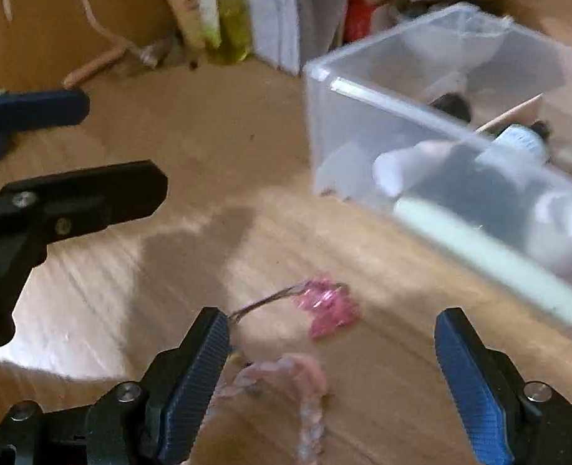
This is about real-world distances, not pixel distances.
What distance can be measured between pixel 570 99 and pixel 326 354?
0.230 meters

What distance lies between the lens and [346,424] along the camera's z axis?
0.134m

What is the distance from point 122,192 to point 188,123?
19.0 centimetres

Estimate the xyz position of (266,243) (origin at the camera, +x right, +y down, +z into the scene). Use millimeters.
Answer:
(-10, 5, 199)

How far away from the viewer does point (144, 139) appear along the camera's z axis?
0.277m

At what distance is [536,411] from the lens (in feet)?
0.203

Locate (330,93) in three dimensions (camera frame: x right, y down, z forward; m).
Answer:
(0.019, -0.061, 0.160)

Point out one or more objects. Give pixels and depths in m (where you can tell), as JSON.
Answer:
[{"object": "pink charm", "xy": [330, 305], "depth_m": 0.167}, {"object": "clear plastic bin", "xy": [337, 130]}]

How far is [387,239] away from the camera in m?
0.192

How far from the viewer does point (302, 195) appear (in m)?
0.219

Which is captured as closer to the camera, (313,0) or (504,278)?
(504,278)

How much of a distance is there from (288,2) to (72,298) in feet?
0.850

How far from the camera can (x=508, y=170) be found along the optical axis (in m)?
0.117

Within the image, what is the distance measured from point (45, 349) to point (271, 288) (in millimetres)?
125

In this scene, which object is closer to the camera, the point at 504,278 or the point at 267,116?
the point at 504,278

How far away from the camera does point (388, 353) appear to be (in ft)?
0.496

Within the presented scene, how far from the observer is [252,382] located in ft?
0.490

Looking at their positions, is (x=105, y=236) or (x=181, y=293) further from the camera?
(x=105, y=236)
